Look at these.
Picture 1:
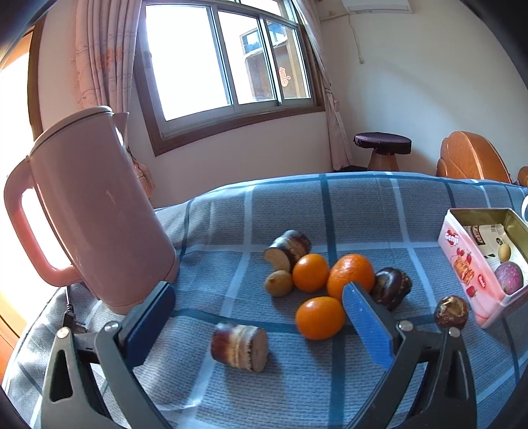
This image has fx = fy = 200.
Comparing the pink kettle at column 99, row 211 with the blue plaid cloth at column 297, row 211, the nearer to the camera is the pink kettle.
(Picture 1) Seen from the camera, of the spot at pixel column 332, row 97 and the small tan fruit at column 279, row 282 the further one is the spot at pixel column 332, row 97.
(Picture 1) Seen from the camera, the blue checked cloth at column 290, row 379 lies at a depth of 0.1 metres.
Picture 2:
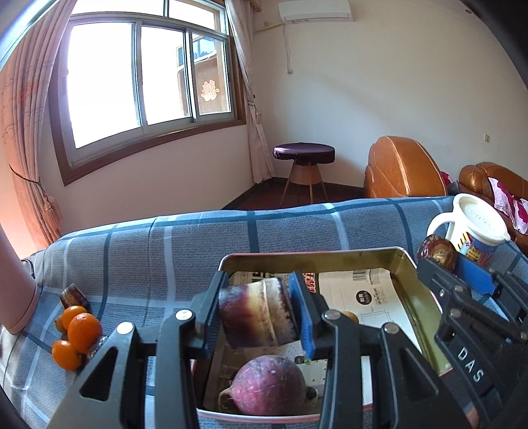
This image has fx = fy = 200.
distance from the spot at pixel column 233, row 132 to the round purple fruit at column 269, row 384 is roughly 2.1 metres
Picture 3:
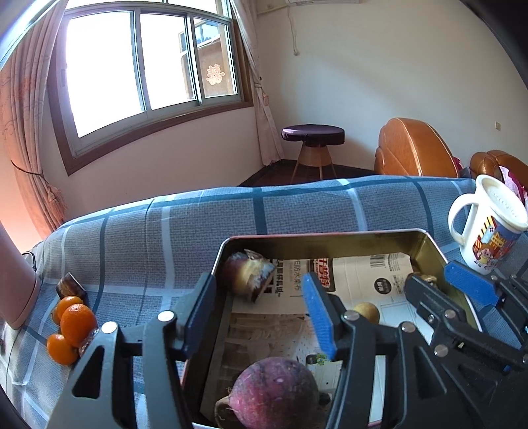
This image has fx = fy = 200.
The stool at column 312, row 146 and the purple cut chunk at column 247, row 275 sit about 1.8 metres from each other.
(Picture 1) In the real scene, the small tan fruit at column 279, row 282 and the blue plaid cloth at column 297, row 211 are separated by 0.1 metres, point to point.
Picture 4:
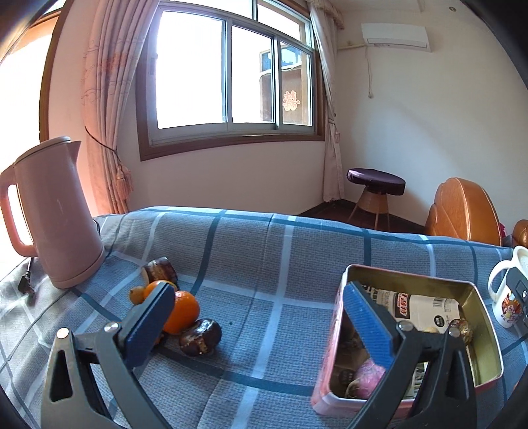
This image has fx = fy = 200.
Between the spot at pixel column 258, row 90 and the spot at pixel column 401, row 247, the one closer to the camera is the spot at pixel column 401, row 247.
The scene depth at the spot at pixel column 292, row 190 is 1.9 metres.
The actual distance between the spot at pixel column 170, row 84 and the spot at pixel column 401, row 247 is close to 1.3 metres.
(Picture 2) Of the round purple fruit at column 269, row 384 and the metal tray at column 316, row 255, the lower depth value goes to the round purple fruit.
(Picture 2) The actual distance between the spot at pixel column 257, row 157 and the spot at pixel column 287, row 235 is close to 2.1 metres.
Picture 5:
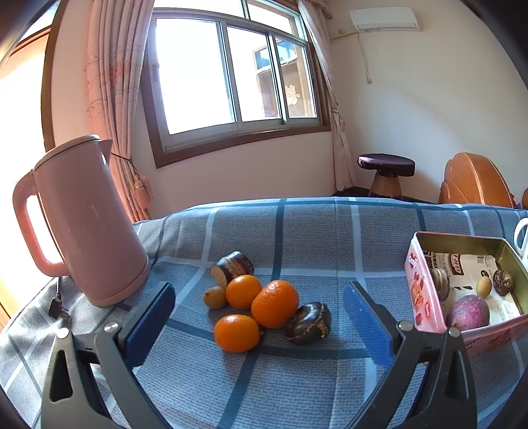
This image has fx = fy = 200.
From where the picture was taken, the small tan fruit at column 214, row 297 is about 0.2 metres away.
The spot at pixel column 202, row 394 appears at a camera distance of 0.1 metres.
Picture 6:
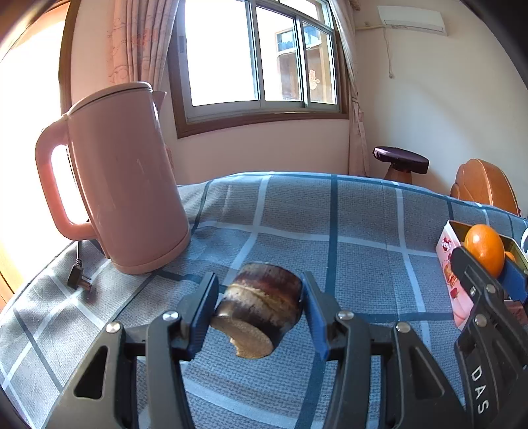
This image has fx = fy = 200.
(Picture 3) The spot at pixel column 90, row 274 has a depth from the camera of 0.2 metres.
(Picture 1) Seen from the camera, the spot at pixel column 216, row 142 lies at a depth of 1.1 metres.
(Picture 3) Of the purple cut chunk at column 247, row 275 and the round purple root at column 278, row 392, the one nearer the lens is the round purple root.
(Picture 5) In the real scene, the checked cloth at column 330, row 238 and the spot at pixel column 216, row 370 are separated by 0.2 metres, point to point.
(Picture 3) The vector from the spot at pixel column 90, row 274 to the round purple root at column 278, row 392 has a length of 0.3 metres.
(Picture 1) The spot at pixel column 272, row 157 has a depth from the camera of 1.5 metres.
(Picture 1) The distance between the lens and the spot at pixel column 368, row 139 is 1.5 metres.
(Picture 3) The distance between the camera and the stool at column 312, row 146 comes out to 1.7 metres.
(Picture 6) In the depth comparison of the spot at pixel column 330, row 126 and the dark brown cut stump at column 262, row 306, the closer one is the dark brown cut stump at column 262, row 306.
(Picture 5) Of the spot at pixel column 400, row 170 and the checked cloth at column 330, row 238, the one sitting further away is the spot at pixel column 400, row 170.
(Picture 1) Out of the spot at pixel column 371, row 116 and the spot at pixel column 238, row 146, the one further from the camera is the spot at pixel column 371, row 116.
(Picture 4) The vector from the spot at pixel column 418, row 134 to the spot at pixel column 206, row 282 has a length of 2.4 metres.
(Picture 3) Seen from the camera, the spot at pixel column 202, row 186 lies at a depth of 1.6 metres.
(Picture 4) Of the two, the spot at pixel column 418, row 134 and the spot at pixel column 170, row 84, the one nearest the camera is the spot at pixel column 170, row 84.
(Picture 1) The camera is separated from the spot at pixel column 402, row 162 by 1.8 metres.
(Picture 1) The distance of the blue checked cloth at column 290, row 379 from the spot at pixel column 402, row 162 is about 2.6 metres.
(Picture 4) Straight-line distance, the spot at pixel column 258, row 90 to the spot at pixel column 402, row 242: 1.6 metres.
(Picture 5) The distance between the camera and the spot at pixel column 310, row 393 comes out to 0.1 metres.
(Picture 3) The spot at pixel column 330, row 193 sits 0.2 metres from the camera.
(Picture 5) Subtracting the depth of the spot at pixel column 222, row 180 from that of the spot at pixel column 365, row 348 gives -1.1 metres.
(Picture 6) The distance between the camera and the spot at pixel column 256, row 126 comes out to 1.2 metres.
